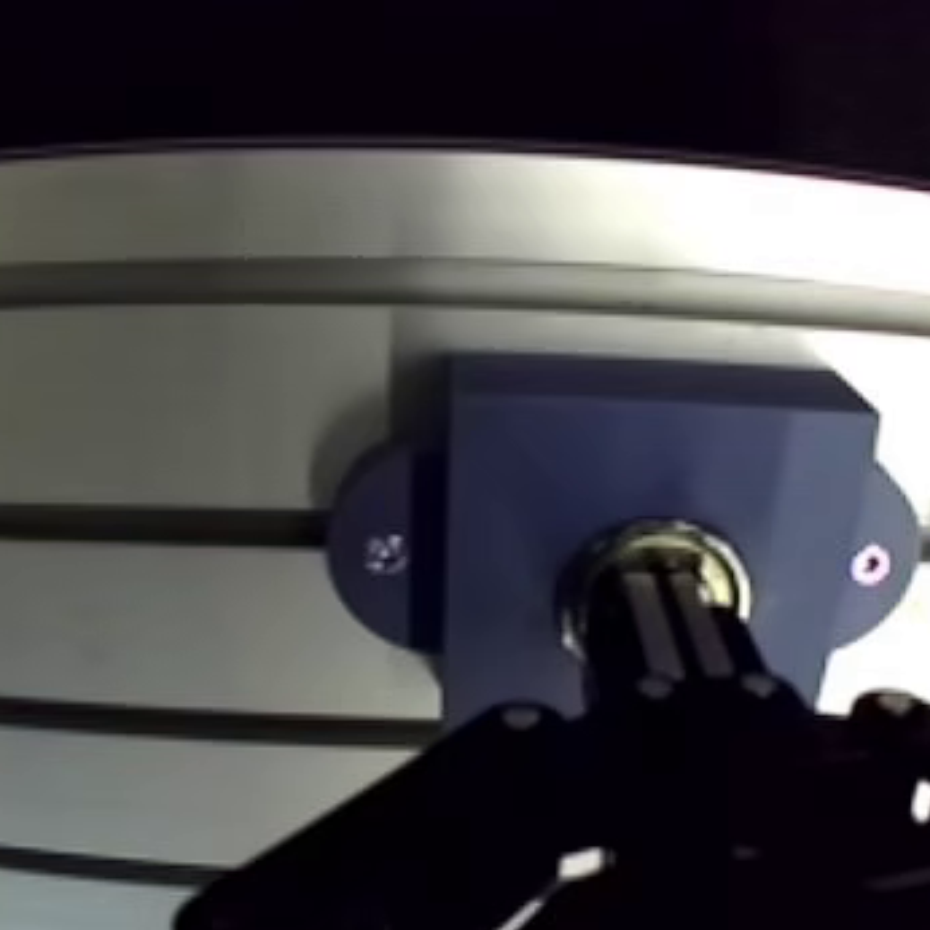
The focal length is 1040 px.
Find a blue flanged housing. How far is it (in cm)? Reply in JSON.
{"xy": [498, 471], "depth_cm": 17.1}
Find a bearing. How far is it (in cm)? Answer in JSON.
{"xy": [665, 546], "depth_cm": 17.4}
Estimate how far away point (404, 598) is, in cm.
19.8
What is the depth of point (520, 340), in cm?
18.6
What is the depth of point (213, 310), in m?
0.182
